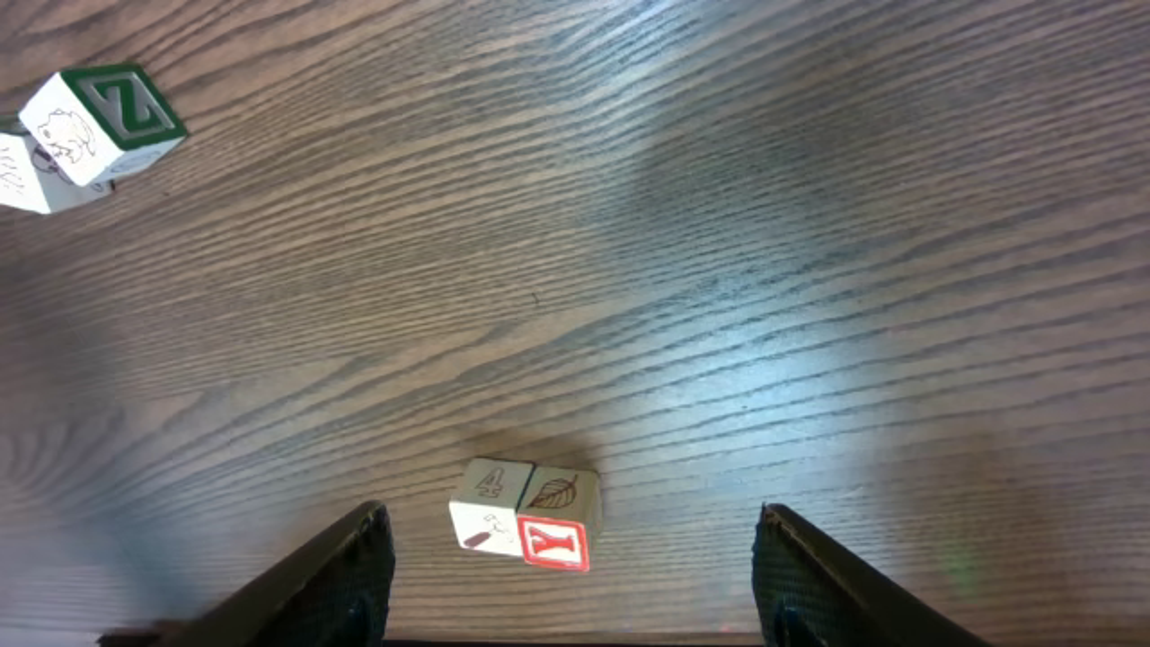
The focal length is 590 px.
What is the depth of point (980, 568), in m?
0.235
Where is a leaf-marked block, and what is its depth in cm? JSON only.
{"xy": [101, 119], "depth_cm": 19.8}
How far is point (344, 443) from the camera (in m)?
0.295
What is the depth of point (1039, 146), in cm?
15.9
